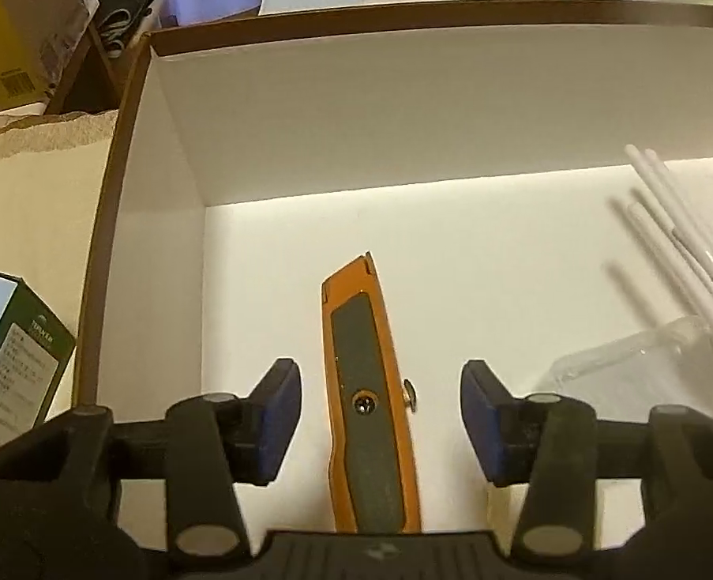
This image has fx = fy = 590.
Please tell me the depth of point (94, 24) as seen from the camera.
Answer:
1029 millimetres
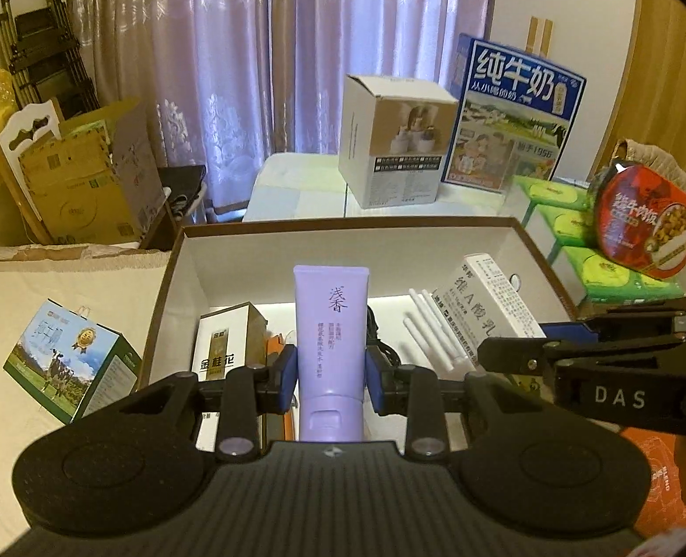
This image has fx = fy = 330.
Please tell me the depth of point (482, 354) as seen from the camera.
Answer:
164 millimetres
